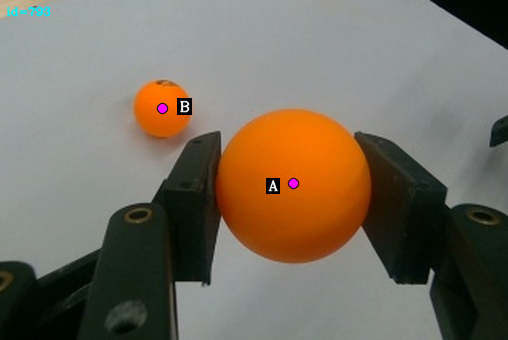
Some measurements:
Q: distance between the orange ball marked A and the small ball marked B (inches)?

Straight line: 6.5in.

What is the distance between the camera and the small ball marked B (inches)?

8.8in from the camera.

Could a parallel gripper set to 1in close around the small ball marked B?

no

